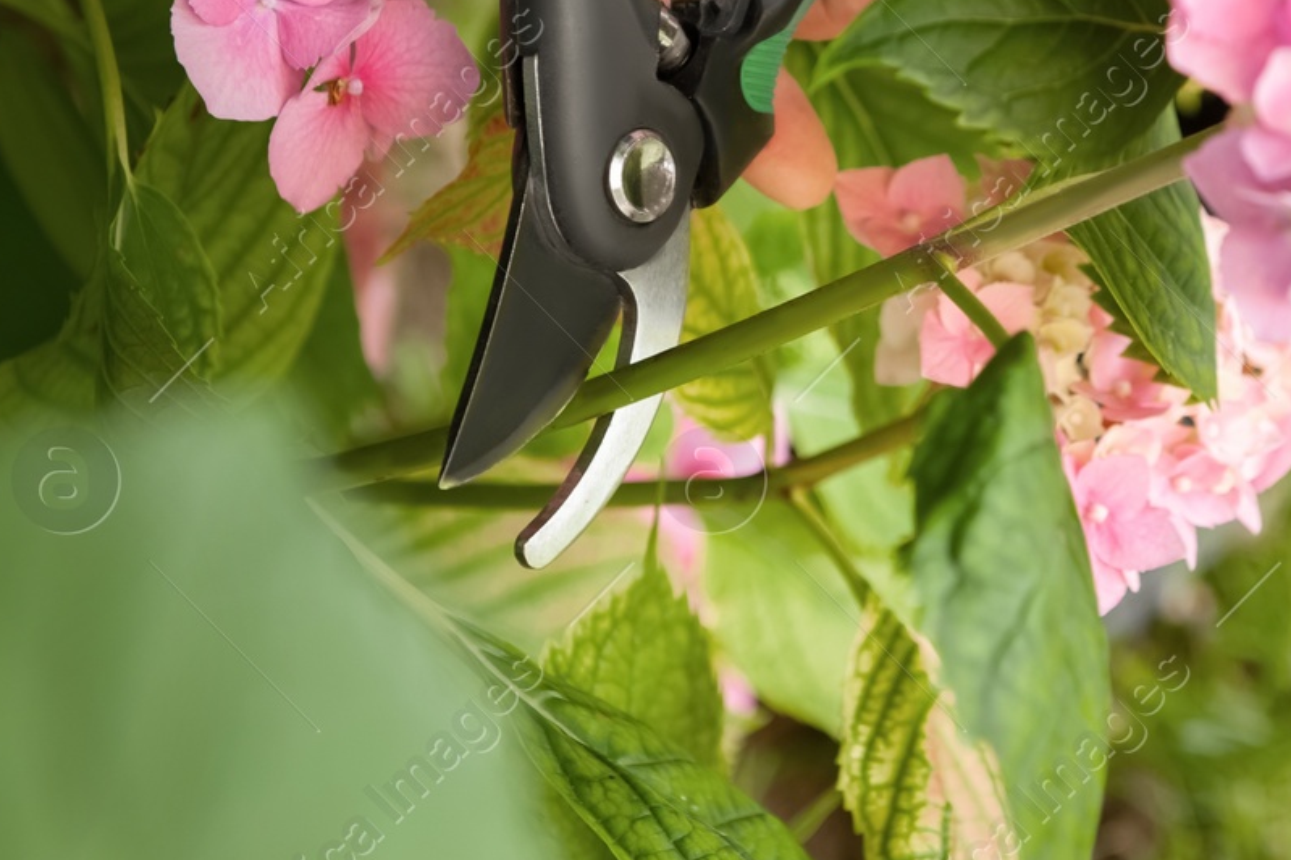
Q1. How wide must the gripper open to fit around the green stem located at [823, 301], in centimetres? Leave out the unit.
A1. 0.6

Q2. How far would I have to move to get from the green stem located at [823, 301] to the pruning shears located at [648, 60] in a straight line, in centimetres? Leave out the unit.
A2. 5.2

Q3. The pruning shears — depth, in centimetres? Leave out the unit.
A3. 42.5

